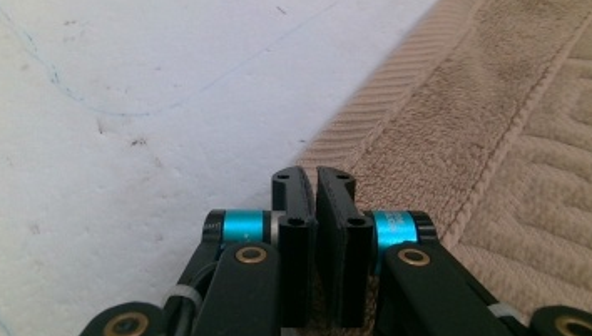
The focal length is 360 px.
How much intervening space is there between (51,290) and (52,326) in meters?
0.010

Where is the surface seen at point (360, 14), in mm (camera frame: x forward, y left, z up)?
(164, -28, 68)

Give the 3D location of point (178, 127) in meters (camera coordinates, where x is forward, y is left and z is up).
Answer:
(0.127, 0.042, 0.014)

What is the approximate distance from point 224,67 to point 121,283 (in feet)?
0.283

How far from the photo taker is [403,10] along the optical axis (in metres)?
0.169

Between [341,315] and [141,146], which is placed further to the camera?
[141,146]

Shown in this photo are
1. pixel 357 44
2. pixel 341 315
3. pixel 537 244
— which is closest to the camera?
pixel 341 315

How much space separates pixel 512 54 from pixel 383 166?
0.334 ft

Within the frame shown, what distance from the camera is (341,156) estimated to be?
0.116 meters

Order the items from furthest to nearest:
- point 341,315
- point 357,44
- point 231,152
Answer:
point 357,44 > point 231,152 > point 341,315

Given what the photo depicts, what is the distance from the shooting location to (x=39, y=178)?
0.112 m

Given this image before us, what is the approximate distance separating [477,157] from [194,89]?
0.101 metres

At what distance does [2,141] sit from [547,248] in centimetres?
17.1

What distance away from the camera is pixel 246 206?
0.116m

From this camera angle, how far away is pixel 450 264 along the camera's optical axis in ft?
0.227

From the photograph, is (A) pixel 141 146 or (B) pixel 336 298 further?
(A) pixel 141 146

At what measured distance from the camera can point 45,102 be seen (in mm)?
125

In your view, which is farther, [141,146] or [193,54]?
[193,54]

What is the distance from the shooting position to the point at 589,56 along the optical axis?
173 mm

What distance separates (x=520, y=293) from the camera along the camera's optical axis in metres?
0.095

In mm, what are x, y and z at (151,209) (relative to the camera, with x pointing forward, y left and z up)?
(112, 46, -13)

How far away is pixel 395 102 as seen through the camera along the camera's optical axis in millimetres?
136

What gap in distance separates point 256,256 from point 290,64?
9.6cm
